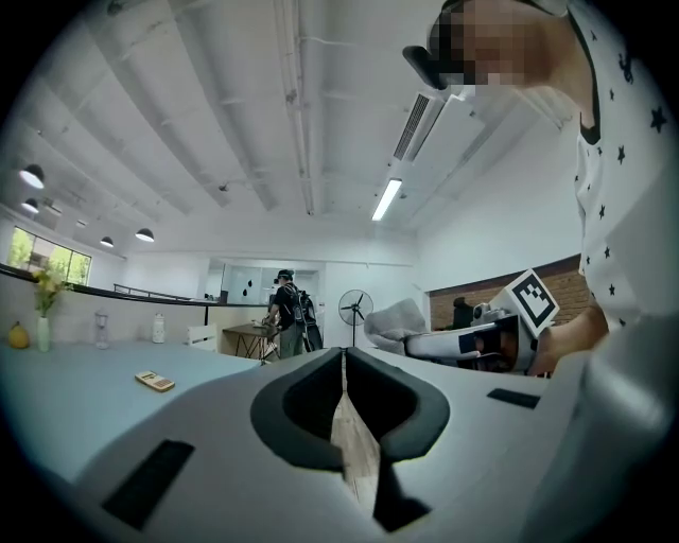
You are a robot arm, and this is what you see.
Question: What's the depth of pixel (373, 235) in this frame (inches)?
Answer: Maybe 157.4 in.

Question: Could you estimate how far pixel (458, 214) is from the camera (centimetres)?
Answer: Close to 259.4 cm.

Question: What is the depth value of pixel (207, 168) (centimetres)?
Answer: Approximately 247.1 cm.

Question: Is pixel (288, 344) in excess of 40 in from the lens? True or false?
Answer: true

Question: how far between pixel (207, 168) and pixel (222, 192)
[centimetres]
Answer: I get 95.8 cm.

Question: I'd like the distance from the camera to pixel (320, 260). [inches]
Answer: Looks like 148.0 in.

